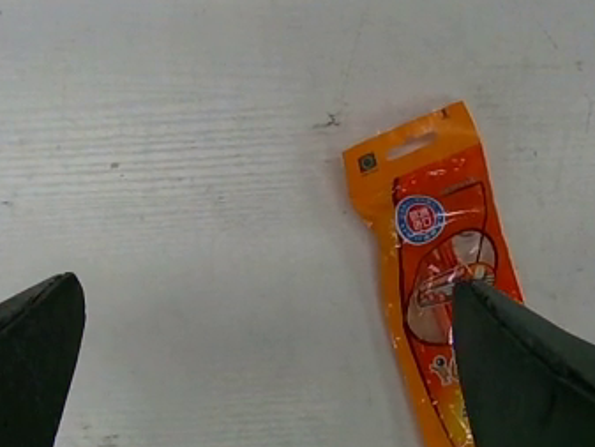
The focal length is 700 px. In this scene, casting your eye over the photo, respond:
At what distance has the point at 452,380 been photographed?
13.21 inches

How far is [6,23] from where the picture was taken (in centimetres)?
32.0

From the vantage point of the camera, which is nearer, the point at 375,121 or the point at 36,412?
the point at 36,412

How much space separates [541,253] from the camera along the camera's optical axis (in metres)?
0.359

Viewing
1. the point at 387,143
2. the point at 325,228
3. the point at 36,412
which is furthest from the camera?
the point at 325,228

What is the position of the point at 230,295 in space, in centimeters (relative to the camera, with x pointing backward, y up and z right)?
(-33.5, -3.5, -3.2)

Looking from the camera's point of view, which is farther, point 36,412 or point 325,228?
point 325,228

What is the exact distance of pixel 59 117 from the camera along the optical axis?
323 mm

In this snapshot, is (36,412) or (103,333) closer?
(36,412)

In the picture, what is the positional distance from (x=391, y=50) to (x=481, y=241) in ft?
0.343

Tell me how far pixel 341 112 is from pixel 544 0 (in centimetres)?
12.5

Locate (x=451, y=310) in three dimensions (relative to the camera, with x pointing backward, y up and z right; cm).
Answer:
(-33.7, -4.2, 7.4)

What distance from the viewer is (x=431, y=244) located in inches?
12.95

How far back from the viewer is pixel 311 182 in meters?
0.341

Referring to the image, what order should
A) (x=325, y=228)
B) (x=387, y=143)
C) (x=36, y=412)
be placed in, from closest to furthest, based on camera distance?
(x=36, y=412) → (x=387, y=143) → (x=325, y=228)

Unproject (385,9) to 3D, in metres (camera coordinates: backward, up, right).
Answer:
(-0.347, 0.107, 0.044)

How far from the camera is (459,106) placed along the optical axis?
335mm

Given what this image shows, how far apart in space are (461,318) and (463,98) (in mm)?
230

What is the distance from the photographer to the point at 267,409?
0.337m

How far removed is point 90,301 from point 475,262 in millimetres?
184

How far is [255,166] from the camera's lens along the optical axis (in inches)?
13.26

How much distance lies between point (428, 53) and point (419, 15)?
0.80 inches

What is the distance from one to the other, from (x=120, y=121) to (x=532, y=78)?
209mm
